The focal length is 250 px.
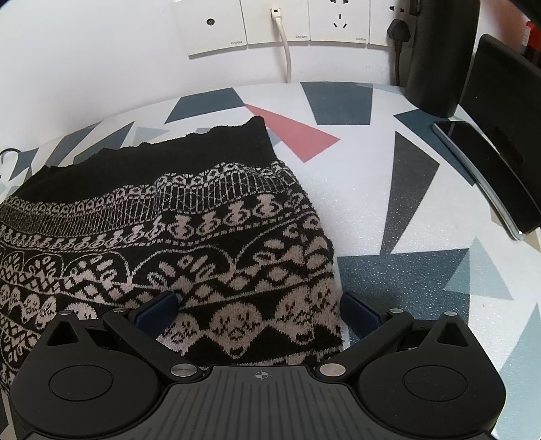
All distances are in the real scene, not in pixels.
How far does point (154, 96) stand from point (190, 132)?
135 millimetres

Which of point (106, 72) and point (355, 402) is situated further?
point (106, 72)

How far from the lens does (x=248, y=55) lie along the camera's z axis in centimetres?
28.0

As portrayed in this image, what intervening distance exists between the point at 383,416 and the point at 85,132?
19.36 inches

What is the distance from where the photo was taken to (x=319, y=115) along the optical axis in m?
0.260

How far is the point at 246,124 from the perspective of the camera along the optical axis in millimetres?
246

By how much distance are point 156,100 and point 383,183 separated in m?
0.341

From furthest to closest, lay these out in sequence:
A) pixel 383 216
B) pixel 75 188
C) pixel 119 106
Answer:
pixel 119 106
pixel 75 188
pixel 383 216

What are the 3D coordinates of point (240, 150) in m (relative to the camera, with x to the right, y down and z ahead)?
(-0.021, -0.080, 0.223)

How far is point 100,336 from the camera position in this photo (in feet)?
0.239

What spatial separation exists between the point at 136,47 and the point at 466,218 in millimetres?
442

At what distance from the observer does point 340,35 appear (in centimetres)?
24.9

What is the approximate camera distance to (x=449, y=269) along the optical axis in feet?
0.499

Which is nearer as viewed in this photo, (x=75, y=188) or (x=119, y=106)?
(x=75, y=188)

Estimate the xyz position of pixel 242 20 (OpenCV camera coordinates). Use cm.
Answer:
(-2.7, -27.6, 23.4)

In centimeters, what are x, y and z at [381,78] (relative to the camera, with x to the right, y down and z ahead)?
(18.0, -24.4, 30.1)

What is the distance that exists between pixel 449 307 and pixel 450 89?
27.5 centimetres

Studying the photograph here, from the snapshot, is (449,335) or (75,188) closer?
(449,335)

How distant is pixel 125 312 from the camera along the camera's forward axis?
9.0 cm

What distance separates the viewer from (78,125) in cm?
33.2

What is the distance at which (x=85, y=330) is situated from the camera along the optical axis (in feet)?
0.214

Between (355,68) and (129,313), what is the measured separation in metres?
0.394

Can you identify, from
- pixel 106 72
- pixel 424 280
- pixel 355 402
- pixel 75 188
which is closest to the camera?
pixel 355 402
